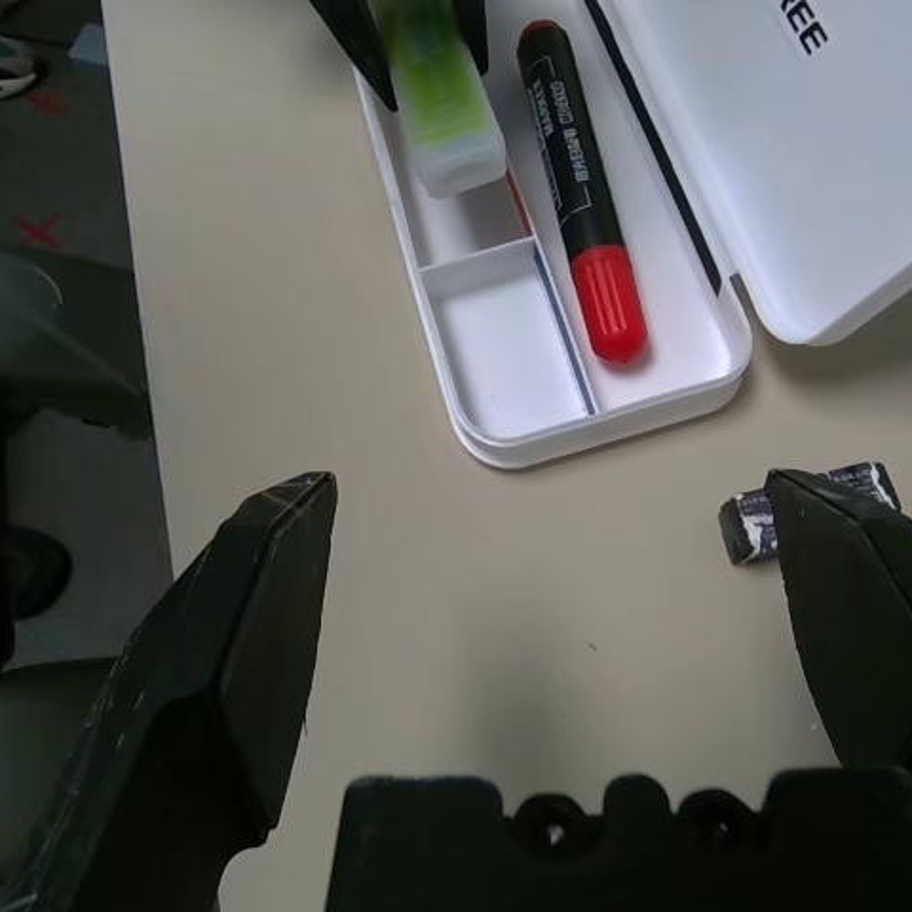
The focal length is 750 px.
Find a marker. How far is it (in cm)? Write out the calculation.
Pixel: (605, 280)
Opposite edges: (553, 200), (606, 185)
Apparent size = sqrt((606 - 553)^2 + (200 - 185)^2) = 55 px
Actual size ≈ 1.6 cm
Distance = focal length * actual size / apparent size = 750 * 1.6 / 55 = 21.8 cm
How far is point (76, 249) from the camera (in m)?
1.10
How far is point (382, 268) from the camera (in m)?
0.23
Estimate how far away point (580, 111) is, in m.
0.23
